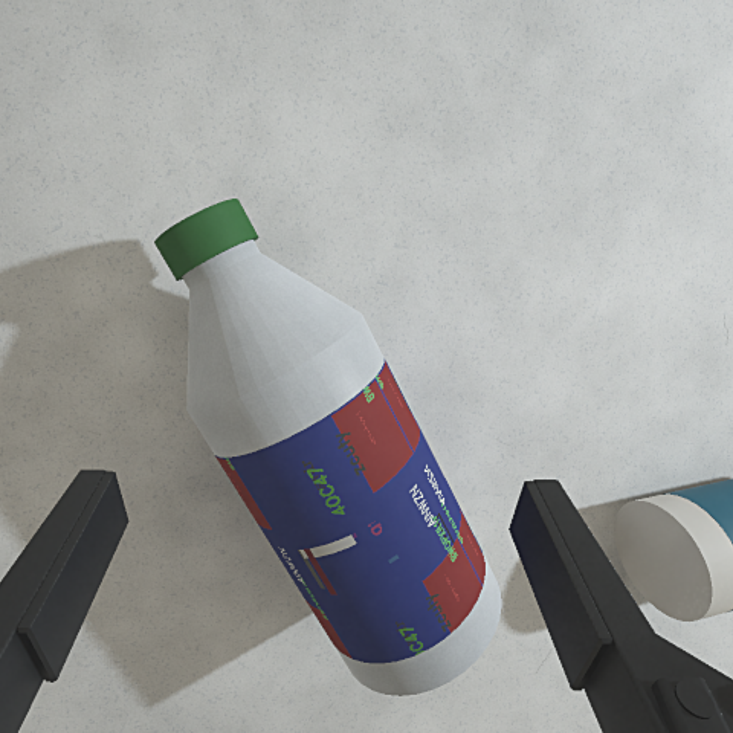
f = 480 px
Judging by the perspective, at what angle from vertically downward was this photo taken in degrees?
17 deg.
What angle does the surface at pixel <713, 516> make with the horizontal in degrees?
62 deg.
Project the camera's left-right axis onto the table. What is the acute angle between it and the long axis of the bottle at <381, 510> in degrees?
63 deg.
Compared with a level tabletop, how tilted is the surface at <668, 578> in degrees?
90 deg.
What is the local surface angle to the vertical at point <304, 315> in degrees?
46 deg.
